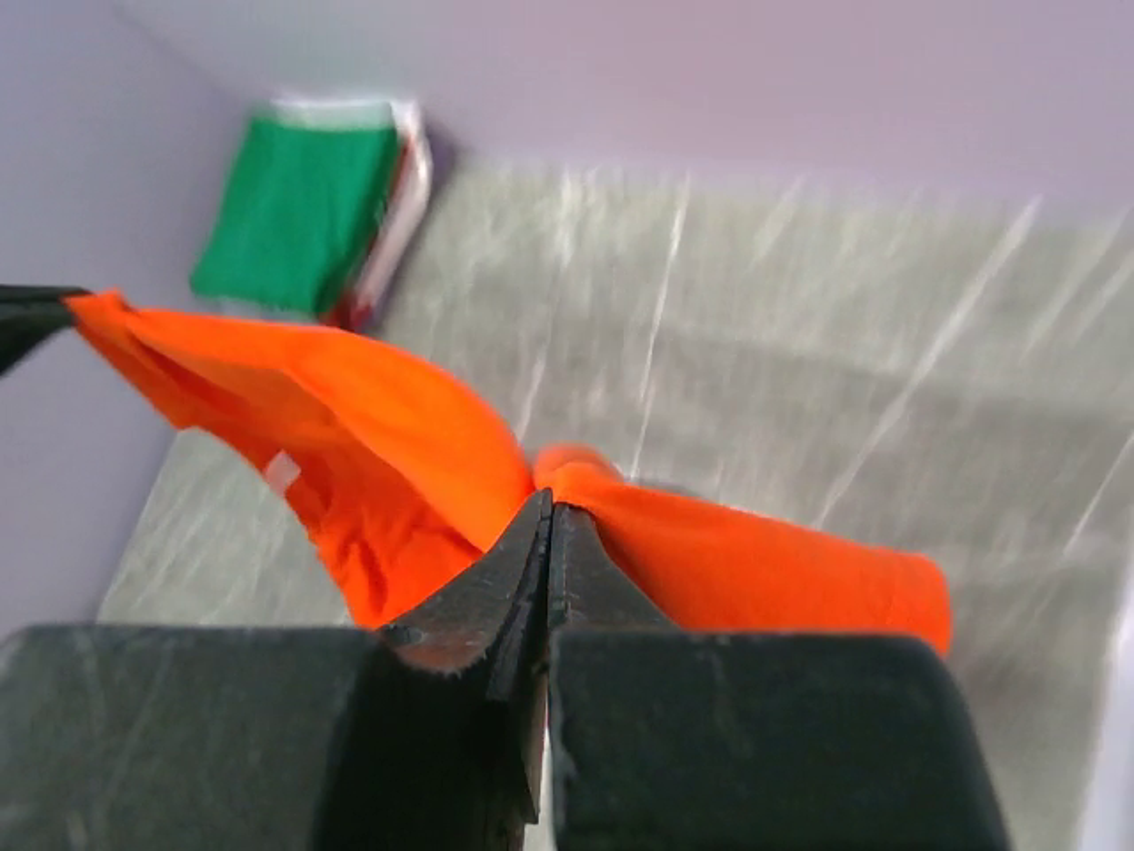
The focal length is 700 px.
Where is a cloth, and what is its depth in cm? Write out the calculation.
Position in the image: (305, 194)
Endpoints: (264, 304), (330, 130)
Apparent size = √((330 − 264)² + (304 − 130)²) = 186 px
Real size ≈ 18.7 cm
Distance from the camera = focal length × real size ÷ apparent size = 700 × 18.7 ÷ 186 = 70.4 cm
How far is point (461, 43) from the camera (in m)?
0.513
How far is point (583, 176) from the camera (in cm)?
62.3
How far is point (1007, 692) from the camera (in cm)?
37.4
